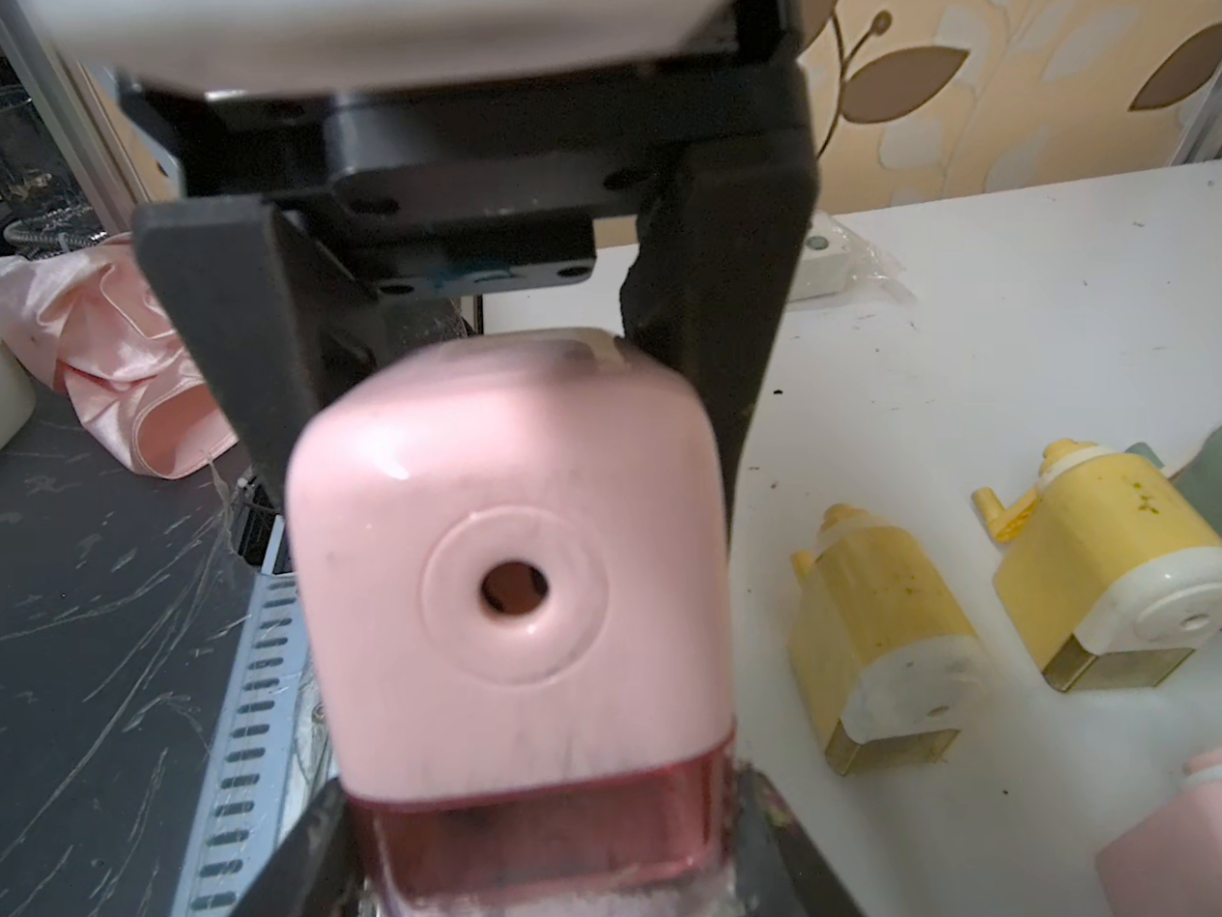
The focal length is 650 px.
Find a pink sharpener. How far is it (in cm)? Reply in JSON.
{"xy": [506, 482], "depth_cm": 7.5}
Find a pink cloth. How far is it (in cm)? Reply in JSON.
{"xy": [74, 309], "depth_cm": 46.1}
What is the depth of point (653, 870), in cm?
8.6
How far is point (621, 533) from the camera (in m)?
0.08
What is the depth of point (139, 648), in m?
0.35
